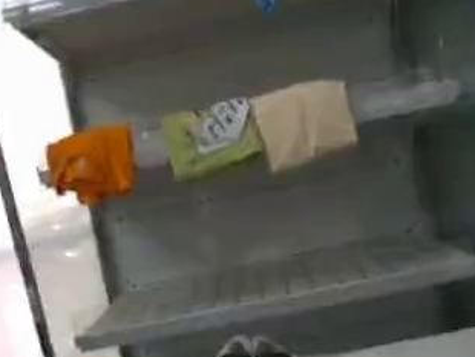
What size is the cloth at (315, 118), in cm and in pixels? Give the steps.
Actual size ≈ 18.4 cm
Edge pixels: (262, 136), (348, 108)
Apparent size = sqrt((348 - 262)^2 + (136 - 108)^2) = 90 px
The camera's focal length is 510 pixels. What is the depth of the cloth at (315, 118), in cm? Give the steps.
Distance = focal length * actual size / apparent size = 510 * 18.4 / 90 = 104.3 cm
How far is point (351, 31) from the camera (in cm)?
138.3
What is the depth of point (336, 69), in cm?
140.3
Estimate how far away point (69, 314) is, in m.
1.722
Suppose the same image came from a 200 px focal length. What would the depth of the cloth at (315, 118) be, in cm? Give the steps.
Distance = focal length * actual size / apparent size = 200 * 18.4 / 90 = 40.9 cm
